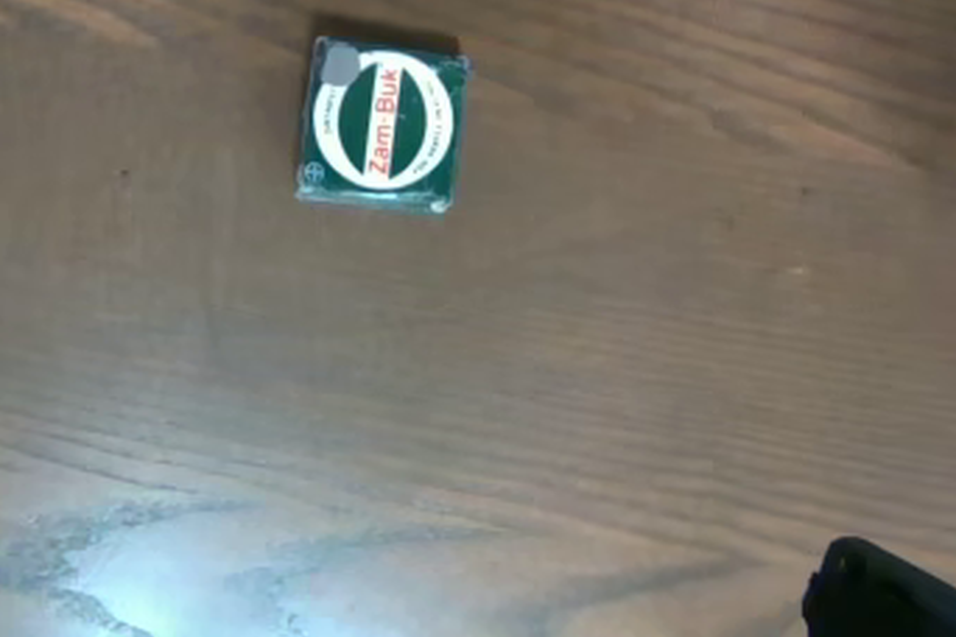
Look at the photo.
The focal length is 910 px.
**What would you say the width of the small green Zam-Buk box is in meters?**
0.061m, roughly.

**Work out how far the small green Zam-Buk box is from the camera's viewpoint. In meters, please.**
It's about 0.363m away.

